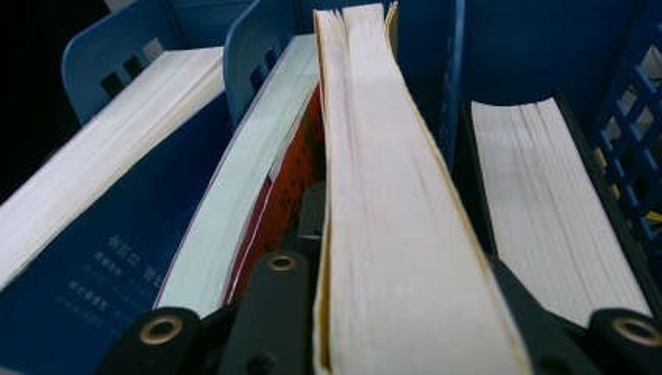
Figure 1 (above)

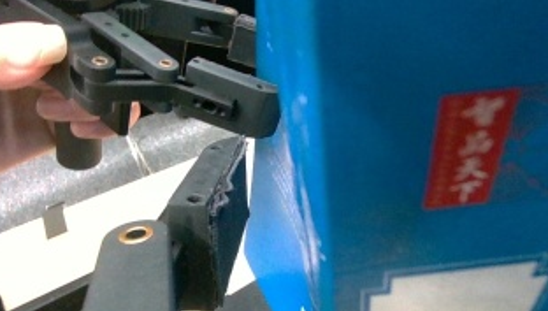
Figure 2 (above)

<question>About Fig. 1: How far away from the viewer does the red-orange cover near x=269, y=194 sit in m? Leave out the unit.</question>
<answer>0.111</answer>
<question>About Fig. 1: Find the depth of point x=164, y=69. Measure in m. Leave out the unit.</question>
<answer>0.184</answer>
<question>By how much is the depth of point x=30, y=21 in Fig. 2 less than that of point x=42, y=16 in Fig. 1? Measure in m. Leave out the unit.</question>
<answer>0.994</answer>
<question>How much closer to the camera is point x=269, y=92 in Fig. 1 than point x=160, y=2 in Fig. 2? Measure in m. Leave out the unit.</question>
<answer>0.042</answer>
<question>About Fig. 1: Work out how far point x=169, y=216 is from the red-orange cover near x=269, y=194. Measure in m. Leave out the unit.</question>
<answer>0.067</answer>
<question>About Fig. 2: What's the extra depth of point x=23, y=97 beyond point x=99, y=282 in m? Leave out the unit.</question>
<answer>0.145</answer>
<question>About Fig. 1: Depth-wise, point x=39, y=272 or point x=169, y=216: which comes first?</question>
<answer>point x=39, y=272</answer>
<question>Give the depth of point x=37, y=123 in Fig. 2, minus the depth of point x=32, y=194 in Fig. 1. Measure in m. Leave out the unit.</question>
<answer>0.093</answer>
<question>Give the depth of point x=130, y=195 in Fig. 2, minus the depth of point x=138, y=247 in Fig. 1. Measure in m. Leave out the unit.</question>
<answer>0.320</answer>
